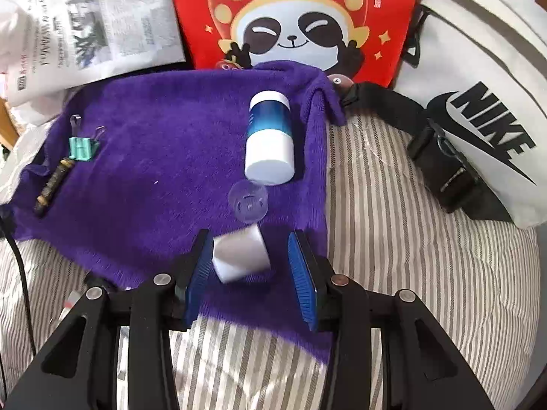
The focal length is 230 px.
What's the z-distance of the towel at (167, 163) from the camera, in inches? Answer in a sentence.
The z-distance from the camera to the towel at (167, 163) is 8.0 in.
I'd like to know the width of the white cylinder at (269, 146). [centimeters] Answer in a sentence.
From the image, the width of the white cylinder at (269, 146) is estimated at 3.3 cm.
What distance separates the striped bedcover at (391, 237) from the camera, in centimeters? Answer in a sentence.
The striped bedcover at (391, 237) is at a depth of 15.0 cm.
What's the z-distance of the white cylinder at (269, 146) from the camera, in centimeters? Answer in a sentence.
The range from the camera to the white cylinder at (269, 146) is 15.8 cm.
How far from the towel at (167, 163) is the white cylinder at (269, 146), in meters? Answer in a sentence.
The towel at (167, 163) lies at a distance from the white cylinder at (269, 146) of about 0.101 m.
